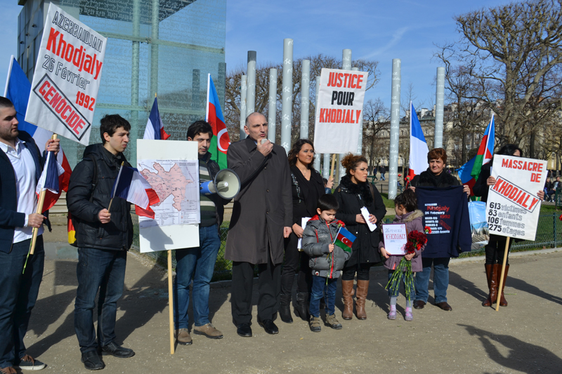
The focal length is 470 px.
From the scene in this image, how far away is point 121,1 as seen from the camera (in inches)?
458

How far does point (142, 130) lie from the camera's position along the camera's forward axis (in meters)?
12.0

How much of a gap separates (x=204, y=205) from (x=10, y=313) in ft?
6.11

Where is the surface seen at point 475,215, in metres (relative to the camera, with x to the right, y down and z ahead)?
(2.55, 0.37, 6.13)

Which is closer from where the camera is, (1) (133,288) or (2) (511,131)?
(1) (133,288)

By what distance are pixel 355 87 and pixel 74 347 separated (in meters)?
4.47

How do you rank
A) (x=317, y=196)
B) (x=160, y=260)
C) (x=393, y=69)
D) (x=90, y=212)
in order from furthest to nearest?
(x=393, y=69), (x=160, y=260), (x=317, y=196), (x=90, y=212)

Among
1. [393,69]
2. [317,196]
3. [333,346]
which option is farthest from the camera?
[393,69]

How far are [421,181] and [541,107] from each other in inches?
826

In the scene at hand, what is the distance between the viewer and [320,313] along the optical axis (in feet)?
18.9

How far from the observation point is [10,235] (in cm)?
360

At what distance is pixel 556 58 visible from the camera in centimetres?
2303

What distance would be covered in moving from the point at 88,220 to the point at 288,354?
2143mm

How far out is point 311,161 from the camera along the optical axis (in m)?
5.67

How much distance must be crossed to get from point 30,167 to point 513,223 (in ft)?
18.3

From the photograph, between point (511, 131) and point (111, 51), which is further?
point (511, 131)

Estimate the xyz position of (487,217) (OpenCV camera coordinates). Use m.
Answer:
(2.68, 0.40, 6.08)

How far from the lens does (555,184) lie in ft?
93.9

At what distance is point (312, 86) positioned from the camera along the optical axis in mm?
42656

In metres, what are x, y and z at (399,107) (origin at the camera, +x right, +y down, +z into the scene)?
(5.63, -3.81, 22.30)

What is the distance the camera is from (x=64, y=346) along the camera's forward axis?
438 centimetres

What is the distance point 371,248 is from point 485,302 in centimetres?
191

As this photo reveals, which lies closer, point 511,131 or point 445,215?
point 445,215
